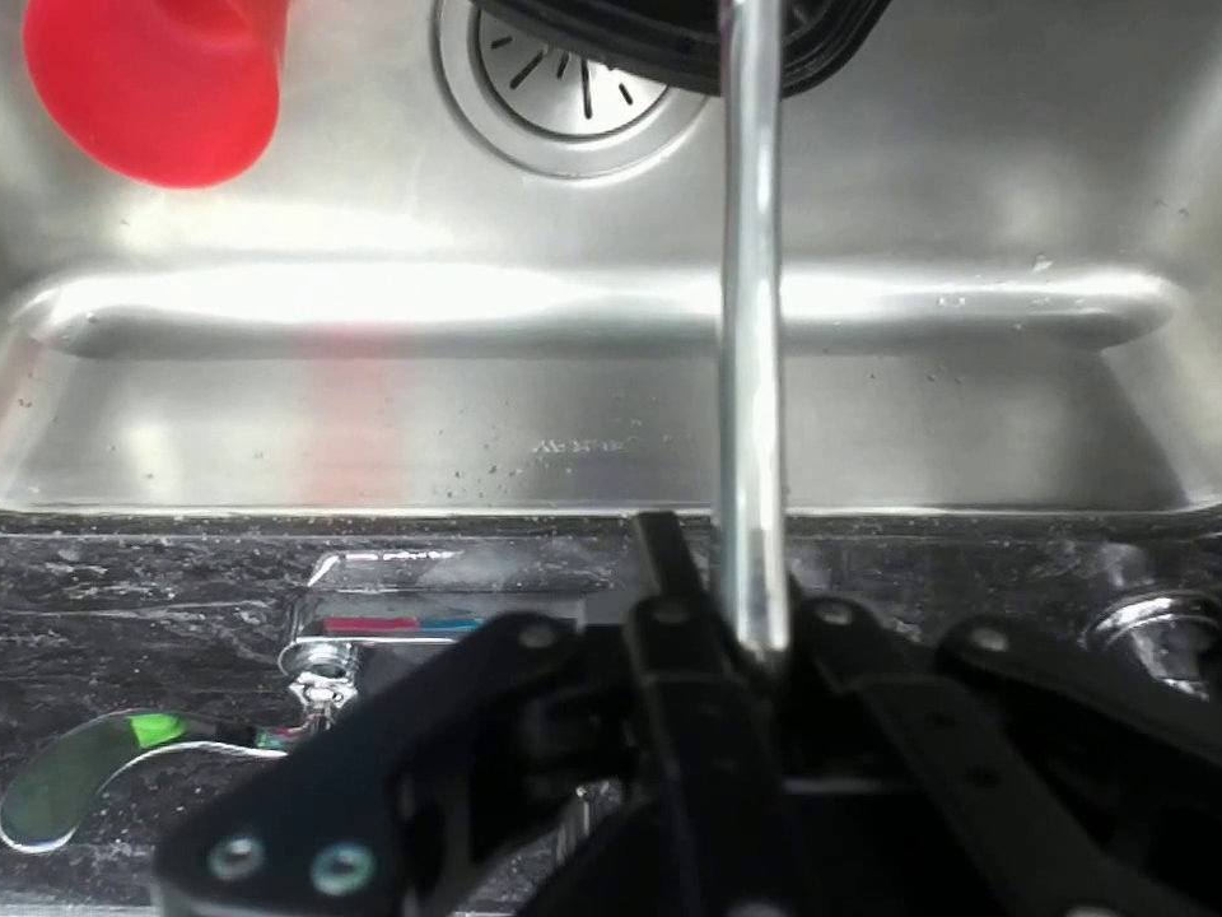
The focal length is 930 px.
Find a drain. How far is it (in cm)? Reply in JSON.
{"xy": [579, 119], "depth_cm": 39.2}
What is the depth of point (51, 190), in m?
0.404
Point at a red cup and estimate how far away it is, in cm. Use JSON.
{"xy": [155, 71], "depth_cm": 30.0}
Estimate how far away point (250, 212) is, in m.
0.421
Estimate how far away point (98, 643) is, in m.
0.416
